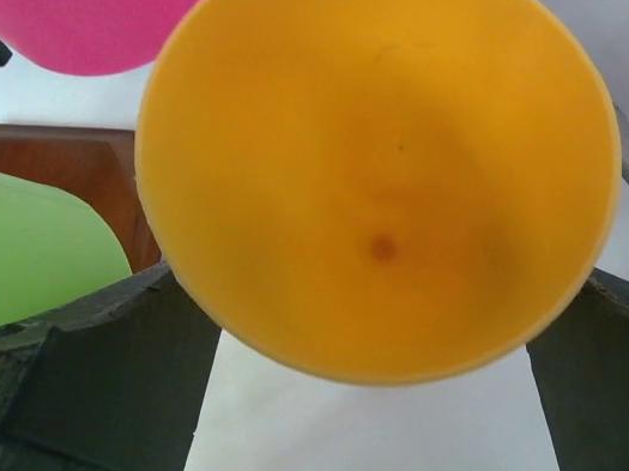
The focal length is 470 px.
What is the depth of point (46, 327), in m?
0.076
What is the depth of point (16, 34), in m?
0.131
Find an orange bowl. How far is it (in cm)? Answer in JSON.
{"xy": [313, 143], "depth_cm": 13.0}
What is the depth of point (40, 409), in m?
0.064
